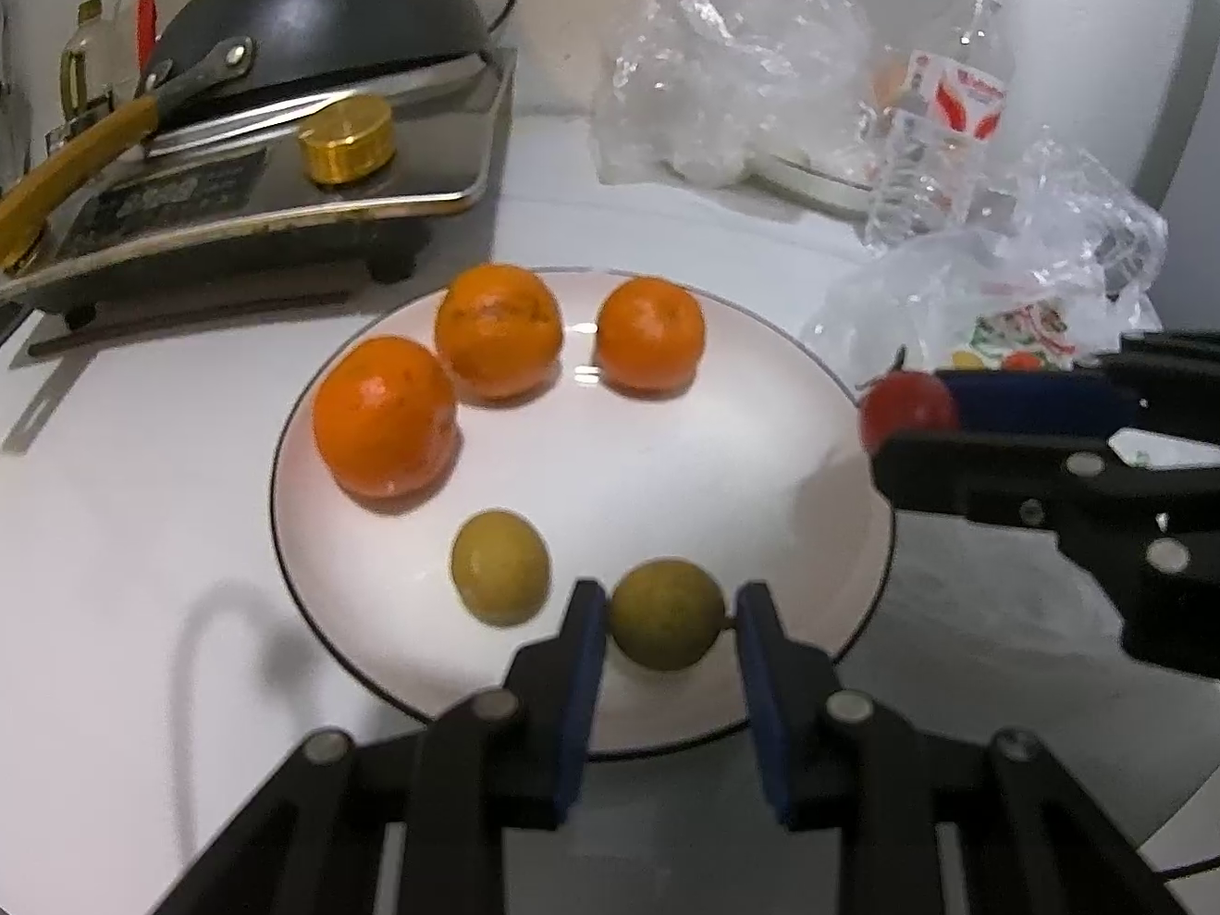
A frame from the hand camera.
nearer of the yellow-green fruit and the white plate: yellow-green fruit
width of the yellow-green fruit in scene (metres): 0.024
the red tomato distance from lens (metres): 0.122
